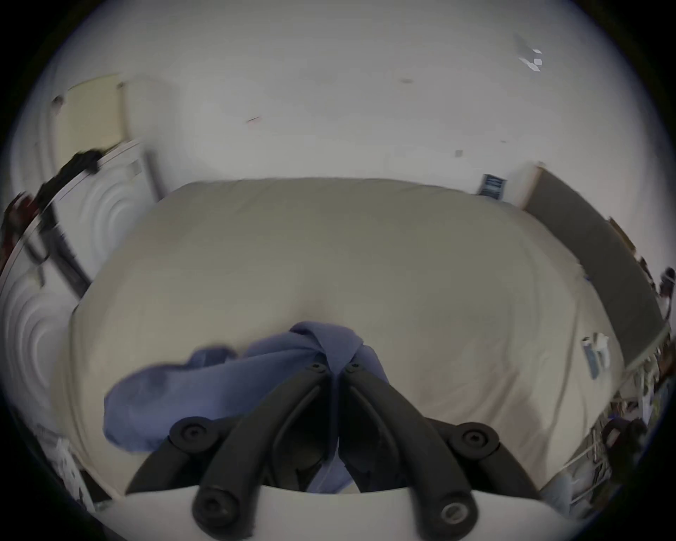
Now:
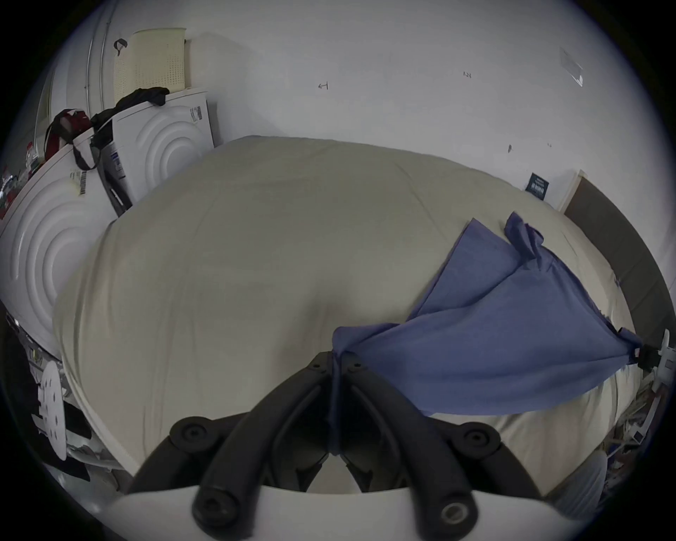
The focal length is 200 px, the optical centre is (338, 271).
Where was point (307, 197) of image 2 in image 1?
[223, 286]
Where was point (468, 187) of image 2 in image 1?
[406, 219]
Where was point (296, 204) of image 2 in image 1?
[213, 298]
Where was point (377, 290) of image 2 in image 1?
hidden
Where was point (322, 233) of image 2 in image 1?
[234, 336]
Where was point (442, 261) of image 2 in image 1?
hidden
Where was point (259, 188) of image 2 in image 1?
[184, 277]
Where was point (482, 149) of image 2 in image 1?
[427, 159]
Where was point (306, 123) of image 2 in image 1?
[240, 162]
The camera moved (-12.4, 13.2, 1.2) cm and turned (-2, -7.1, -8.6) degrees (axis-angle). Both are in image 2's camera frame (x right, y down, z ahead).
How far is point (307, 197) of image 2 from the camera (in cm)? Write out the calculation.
In image 1: (223, 286)
Lens distortion: too large to triangulate
Depth by eye ≈ 37.3 cm
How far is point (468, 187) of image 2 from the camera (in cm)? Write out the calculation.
In image 1: (406, 219)
Lens distortion: too large to triangulate
Depth by eye ≈ 51.5 cm
